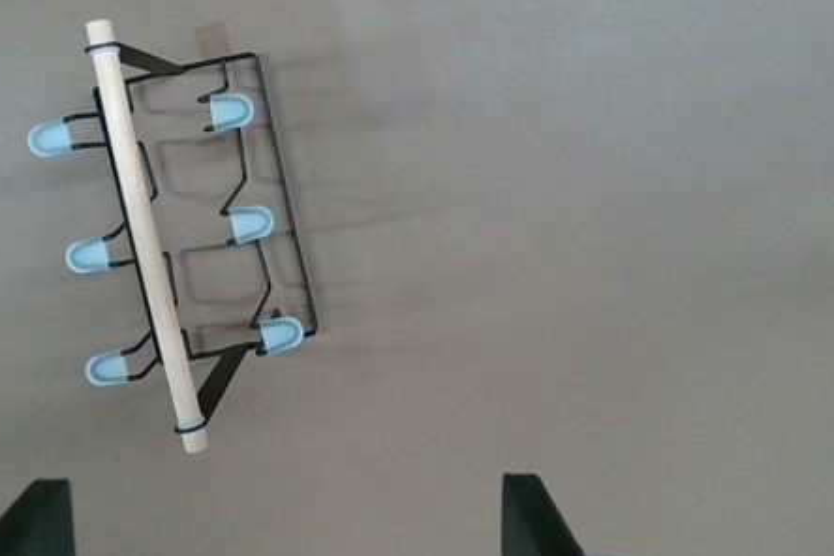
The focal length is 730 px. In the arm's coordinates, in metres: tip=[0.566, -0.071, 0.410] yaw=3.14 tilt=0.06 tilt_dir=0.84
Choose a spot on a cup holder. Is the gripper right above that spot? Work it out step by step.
Cup holder: at (149, 245)
Spot straight below the gripper: (343, 224)
Error right in the picture ~ -0.104 m
Error up in the picture ~ 0.016 m, after correcting for the viewing angle (in raw pixels, the point is below the landing spot)
Picture right, in the arm's axes = (cos(yaw), sin(yaw)) = (cos(3.14), sin(3.14)) = (-1.000, 0.002)
Picture up, in the arm's axes = (-sin(yaw), cos(yaw)) = (-0.002, -1.000)
Move = error right * picture right + error up * picture up = -0.104 * (-1.000, 0.002) + 0.016 * (-0.002, -1.000) = (0.104, -0.016) m
Goal = tip + move = (0.566, -0.071) + (0.104, -0.016) = (0.670, -0.087) m
Distance to move = sqrt(0.104**2 + (-0.016)**2) = 0.105 m
Lined up (within 0.02 m)? 0.105 >= 0.02, so no
